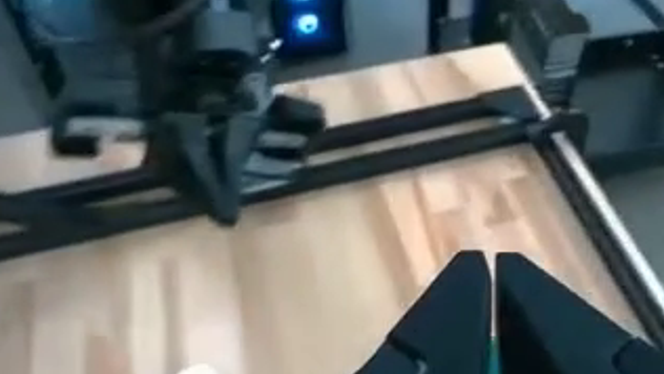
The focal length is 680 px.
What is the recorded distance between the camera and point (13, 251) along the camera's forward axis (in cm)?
73.5

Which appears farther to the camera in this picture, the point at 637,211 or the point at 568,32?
the point at 637,211

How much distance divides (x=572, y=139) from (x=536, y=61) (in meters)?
0.829

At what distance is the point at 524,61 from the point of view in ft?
5.150

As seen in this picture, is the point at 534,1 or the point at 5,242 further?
the point at 534,1

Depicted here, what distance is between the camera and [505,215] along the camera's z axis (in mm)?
712

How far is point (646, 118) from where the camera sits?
1.698 metres

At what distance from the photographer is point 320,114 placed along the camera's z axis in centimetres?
71.7

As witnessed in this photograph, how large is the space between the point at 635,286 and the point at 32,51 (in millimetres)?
1576

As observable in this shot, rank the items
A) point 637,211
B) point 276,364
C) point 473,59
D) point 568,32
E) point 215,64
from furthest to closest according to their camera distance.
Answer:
point 637,211 → point 568,32 → point 473,59 → point 276,364 → point 215,64

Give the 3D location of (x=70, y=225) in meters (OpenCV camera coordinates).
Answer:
(-0.256, 0.038, 0.730)

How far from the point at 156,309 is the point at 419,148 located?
1.051 ft

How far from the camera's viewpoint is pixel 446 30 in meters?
1.591

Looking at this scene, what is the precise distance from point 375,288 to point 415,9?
1.925 metres

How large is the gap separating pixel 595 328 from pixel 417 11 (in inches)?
96.68

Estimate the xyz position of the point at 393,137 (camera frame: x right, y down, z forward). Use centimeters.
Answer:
(7.5, -5.7, 79.2)

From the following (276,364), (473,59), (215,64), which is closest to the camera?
(215,64)

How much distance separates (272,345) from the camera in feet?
2.094

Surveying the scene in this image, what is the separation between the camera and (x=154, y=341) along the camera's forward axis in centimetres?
65.6

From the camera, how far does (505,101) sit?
79.7 centimetres

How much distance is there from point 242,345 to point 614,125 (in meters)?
1.363

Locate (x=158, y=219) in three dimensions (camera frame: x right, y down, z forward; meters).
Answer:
(-0.175, 0.033, 0.745)
